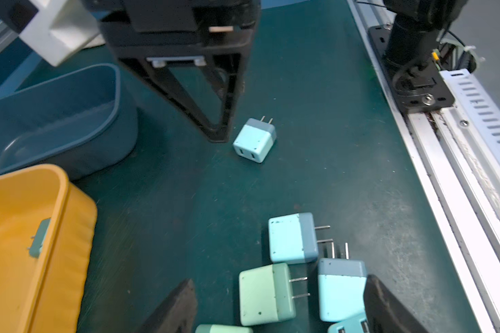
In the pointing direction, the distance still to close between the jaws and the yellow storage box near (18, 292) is 8 centimetres.
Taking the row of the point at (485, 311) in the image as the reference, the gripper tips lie above it.
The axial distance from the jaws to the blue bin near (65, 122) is 28 centimetres.
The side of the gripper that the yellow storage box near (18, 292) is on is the left.
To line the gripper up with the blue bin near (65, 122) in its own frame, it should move 35 centimetres to the left and 5 centimetres down.
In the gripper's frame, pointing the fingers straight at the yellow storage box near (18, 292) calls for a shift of 27 centimetres to the left and 15 centimetres down.
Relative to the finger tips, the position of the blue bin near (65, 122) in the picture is higher.
